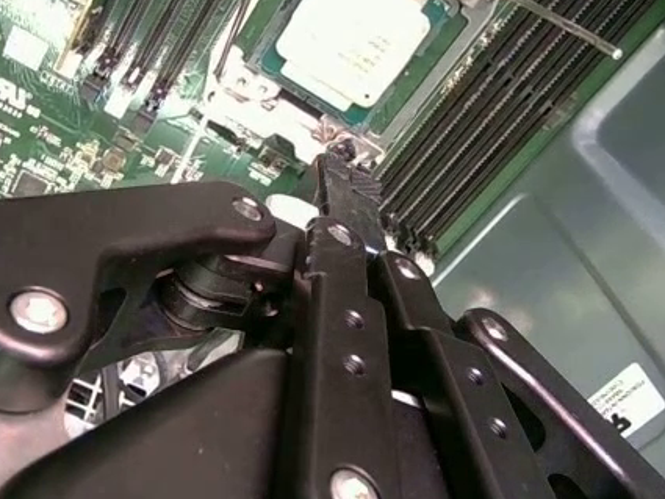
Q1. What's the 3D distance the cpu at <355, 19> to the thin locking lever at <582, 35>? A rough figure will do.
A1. It's about 8 cm.

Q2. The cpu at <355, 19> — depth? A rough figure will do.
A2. It's roughly 21 cm from the lens.

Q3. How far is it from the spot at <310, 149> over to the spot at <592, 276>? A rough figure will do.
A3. 11 cm

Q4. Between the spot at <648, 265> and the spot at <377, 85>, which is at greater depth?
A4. The spot at <377, 85>.

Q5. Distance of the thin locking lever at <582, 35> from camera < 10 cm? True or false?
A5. false

